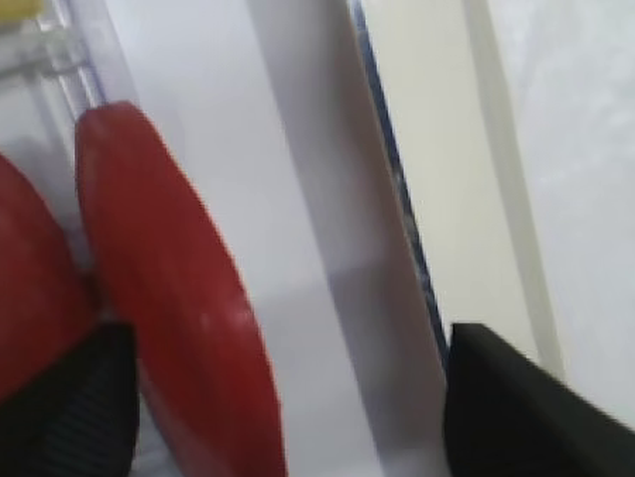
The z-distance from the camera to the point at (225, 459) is 0.12 m.
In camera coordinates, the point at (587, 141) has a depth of 0.18 m.
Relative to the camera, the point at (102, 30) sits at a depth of 0.16 m.
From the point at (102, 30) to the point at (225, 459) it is 0.10 m.
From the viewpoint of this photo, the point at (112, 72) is 0.16 m away.
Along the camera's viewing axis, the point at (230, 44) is 0.16 m out.
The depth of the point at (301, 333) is 0.19 m.
